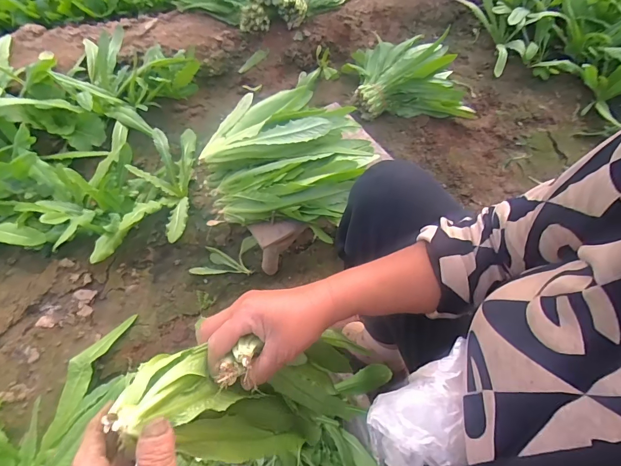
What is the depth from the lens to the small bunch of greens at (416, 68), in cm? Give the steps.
Edges: (342, 66), (475, 113)
Physical span across the view ≈ 42.5 cm
Span in pixels = √((475 − 342)² + (113 − 66)²) = 141 px
Focal length ≈ 380 px
Depth = focal length × physical span / span in pixels = 380 × 42.5 / 141 = 114.5 cm
